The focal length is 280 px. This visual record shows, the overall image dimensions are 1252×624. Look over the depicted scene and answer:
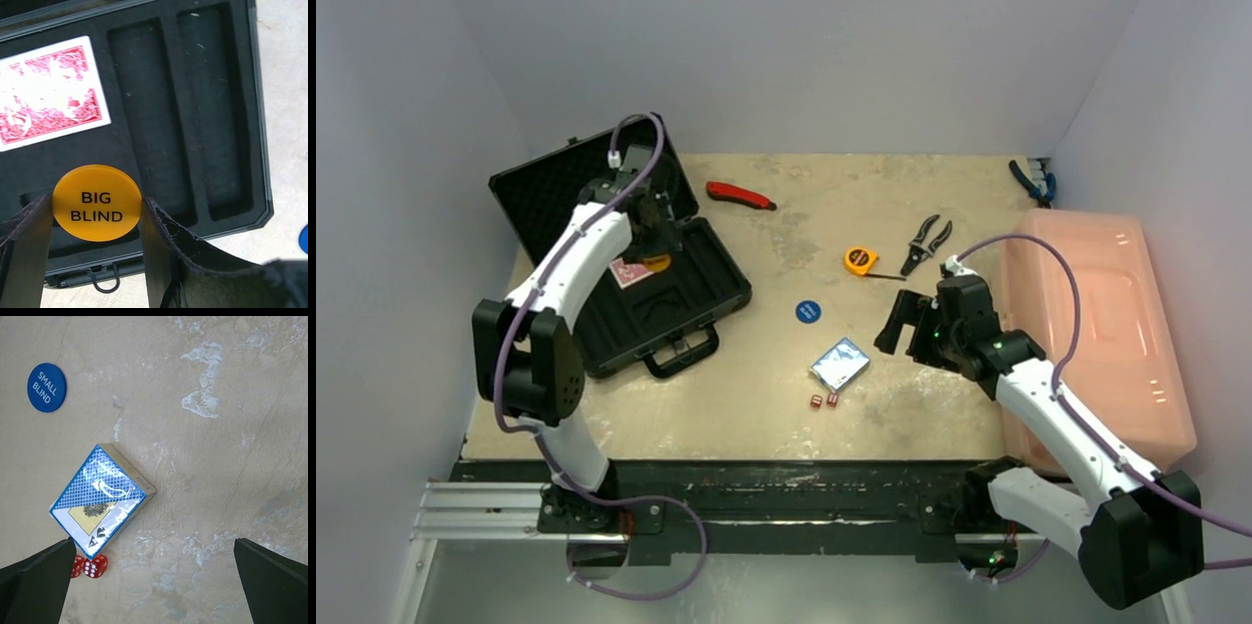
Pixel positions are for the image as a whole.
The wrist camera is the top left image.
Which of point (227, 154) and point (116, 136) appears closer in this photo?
point (116, 136)

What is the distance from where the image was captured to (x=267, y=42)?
273mm

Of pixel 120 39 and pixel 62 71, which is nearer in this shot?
pixel 62 71

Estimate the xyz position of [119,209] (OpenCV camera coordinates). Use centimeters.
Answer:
(-1.8, 2.9, 14.5)

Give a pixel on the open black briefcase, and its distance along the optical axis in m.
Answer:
(169,97), 0.238 m

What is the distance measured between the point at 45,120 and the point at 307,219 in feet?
0.992

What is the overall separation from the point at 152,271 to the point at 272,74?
242mm

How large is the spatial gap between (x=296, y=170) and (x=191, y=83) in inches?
6.28

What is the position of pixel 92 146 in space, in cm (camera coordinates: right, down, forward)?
(-5.0, -0.6, 21.8)

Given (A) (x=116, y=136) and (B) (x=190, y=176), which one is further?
(B) (x=190, y=176)

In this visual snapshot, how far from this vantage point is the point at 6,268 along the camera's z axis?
0.070 m

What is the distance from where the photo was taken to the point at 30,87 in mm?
193

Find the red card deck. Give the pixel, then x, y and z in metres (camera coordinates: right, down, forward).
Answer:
(39, 92), at (-0.084, -0.046, 0.195)

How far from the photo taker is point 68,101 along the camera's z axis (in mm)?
200

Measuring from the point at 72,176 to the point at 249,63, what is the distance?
163 millimetres

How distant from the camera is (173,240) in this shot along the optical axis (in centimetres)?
8.8

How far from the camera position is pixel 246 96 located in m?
0.230

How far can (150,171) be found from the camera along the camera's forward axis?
25.6 centimetres

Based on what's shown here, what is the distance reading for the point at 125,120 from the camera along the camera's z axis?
0.217m

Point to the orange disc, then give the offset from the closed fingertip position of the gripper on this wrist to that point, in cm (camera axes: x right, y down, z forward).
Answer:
(96, 206), offset (0.0, 0.2, -0.3)
